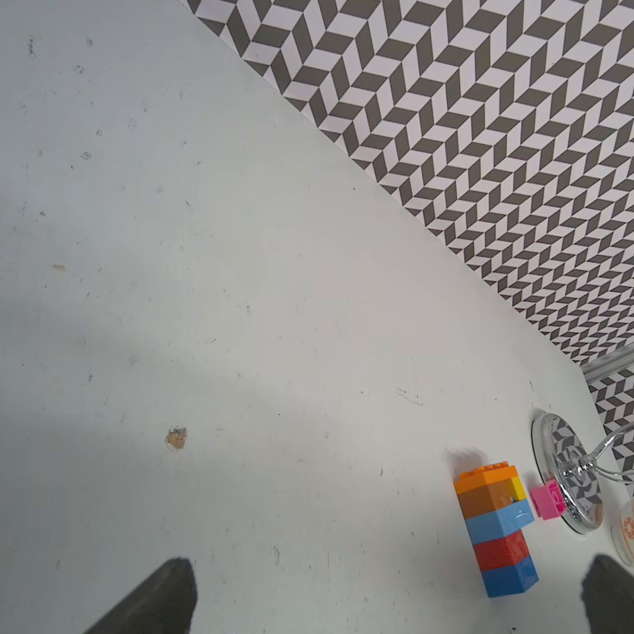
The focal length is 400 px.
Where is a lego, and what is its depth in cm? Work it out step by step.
Location: (510, 579)
Endpoints: (485, 587), (536, 571)
Apparent size = sqrt((536 - 485)^2 + (587 - 571)^2) = 53 px
Actual size: about 4.2 cm
Distance = focal length * actual size / apparent size = 400 * 4.2 / 53 = 31.7 cm
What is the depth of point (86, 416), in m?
0.178
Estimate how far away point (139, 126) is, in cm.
27.4
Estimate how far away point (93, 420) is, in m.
0.179
